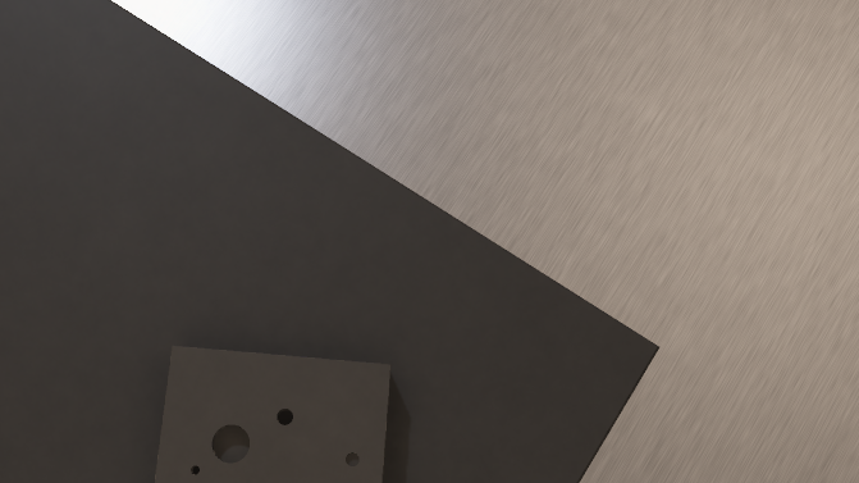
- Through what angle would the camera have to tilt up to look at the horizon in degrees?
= 75
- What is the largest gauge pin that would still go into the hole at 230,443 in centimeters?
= 2.6
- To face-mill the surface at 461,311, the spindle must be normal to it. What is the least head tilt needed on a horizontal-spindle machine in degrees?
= 90
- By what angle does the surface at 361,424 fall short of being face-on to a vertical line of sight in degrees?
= 0
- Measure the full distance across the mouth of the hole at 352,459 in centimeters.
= 0.9
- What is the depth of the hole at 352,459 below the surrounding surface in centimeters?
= 0.4
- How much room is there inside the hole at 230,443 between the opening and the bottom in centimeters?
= 1.1
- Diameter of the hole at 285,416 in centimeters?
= 1.1
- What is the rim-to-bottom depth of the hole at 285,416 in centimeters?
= 1.4
